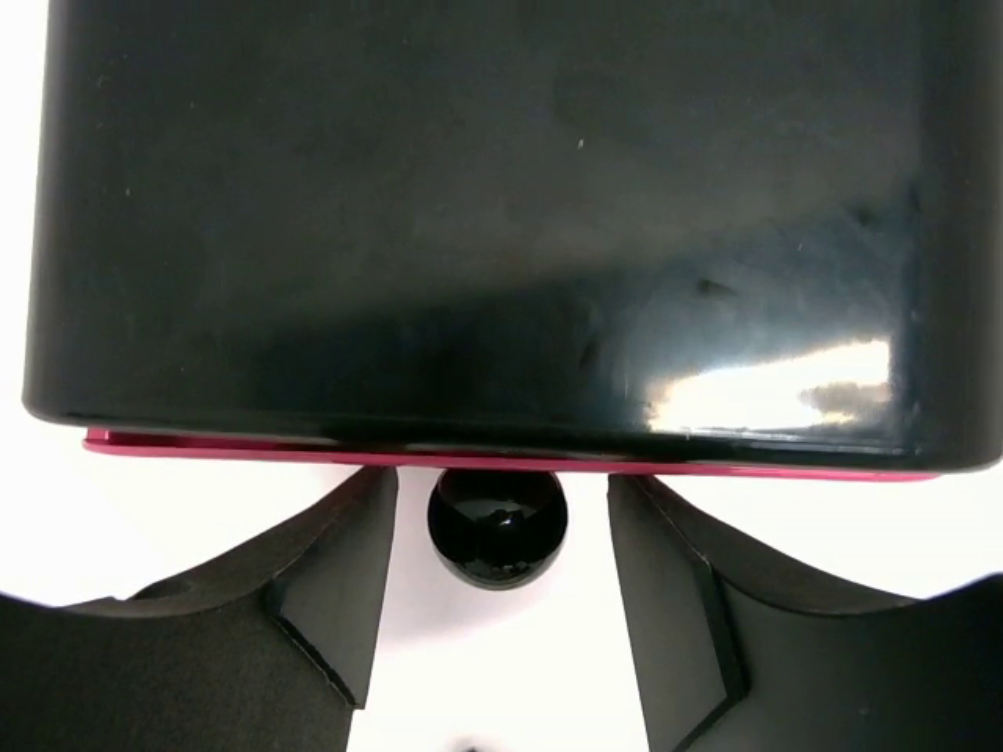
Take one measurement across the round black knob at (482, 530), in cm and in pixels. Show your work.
Real span: about 3.0 cm
Edges: (428, 530), (566, 530)
Apparent span = 566 - 428 = 138 px
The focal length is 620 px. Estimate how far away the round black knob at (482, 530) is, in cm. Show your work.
Distance from the camera = focal length * real span / apparent span = 620 * 3.0 / 138 = 13.5 cm
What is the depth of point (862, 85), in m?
0.102
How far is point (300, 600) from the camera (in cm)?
8.1
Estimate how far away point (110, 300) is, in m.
0.108
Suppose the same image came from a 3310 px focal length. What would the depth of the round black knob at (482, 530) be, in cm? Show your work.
Distance from the camera = focal length * real span / apparent span = 3310 * 3.0 / 138 = 72.0 cm
